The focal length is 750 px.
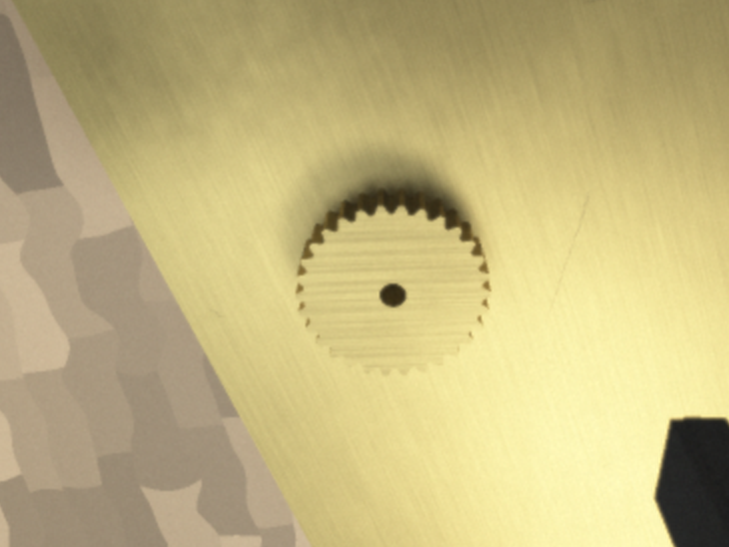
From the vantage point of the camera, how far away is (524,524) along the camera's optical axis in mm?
233

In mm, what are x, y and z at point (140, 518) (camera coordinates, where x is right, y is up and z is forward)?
(-67, -72, 240)

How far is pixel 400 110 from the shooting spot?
171 millimetres

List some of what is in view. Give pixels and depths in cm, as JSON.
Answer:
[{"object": "gear", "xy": [392, 254], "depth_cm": 17.8}]

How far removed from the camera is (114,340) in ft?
0.69

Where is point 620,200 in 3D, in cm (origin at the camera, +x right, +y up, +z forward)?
(6.2, 1.8, 18.1)

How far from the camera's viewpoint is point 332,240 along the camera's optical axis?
6.95 inches

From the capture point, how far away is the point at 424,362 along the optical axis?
7.58 inches

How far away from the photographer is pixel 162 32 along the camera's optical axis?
0.16 metres

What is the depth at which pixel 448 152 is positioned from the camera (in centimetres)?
17.6

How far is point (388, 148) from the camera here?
0.18 metres
